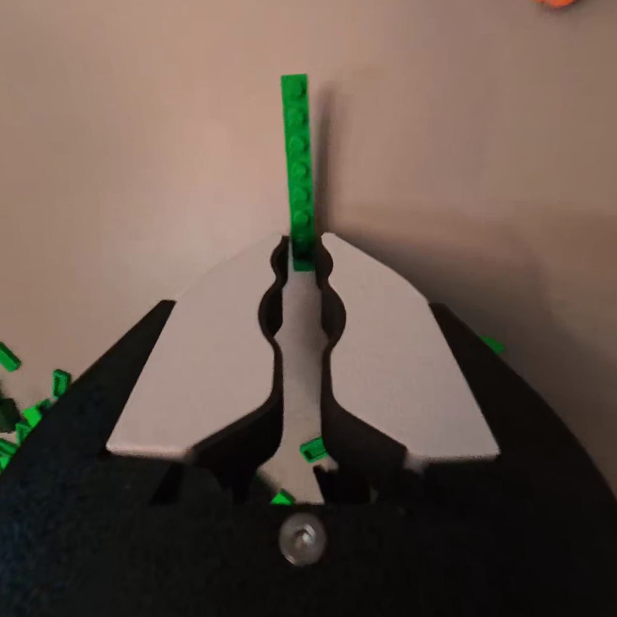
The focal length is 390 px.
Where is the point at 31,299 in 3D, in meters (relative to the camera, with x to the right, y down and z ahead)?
(-0.136, -0.006, 0.188)

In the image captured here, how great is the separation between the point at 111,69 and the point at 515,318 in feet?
0.57

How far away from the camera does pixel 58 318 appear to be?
0.19 meters

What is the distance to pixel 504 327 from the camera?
0.460 feet

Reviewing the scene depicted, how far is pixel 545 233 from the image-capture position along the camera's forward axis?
0.13m

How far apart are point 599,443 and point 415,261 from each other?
0.09m

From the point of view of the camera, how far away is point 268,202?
143 millimetres

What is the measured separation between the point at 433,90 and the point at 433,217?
40mm

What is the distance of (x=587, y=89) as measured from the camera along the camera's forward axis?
0.355ft

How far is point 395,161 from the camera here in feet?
0.42

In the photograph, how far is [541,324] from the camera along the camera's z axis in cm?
13.7

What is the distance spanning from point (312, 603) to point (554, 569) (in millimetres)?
31

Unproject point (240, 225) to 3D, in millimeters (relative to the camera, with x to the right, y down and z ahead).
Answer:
(-27, -34, 149)

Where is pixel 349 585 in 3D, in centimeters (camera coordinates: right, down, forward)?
(0.5, 3.1, 5.0)

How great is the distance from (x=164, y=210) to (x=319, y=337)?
8.1 centimetres

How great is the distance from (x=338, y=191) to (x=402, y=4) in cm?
6.0

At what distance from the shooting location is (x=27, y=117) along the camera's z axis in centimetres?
15.2

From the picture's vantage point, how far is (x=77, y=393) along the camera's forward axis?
73 mm
